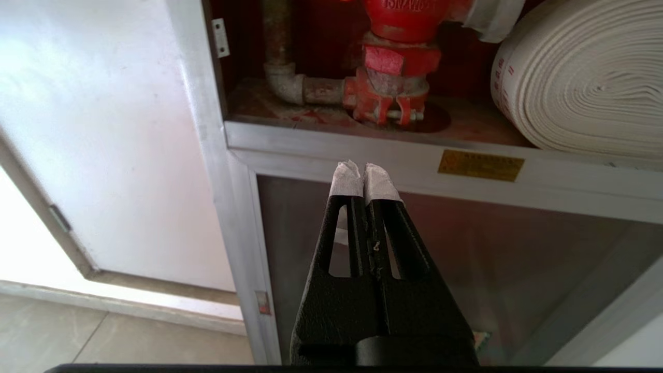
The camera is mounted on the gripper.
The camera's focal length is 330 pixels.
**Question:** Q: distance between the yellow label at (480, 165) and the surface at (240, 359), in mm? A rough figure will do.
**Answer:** Around 1073 mm.

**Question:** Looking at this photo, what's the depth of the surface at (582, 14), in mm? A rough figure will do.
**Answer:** I'd estimate 328 mm.

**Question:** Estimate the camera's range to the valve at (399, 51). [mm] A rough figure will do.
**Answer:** 374 mm, roughly.

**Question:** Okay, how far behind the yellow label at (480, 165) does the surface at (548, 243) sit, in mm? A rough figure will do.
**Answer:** The surface at (548, 243) is farther by 64 mm.

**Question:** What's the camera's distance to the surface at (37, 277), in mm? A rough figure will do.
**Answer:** Looks like 1168 mm.

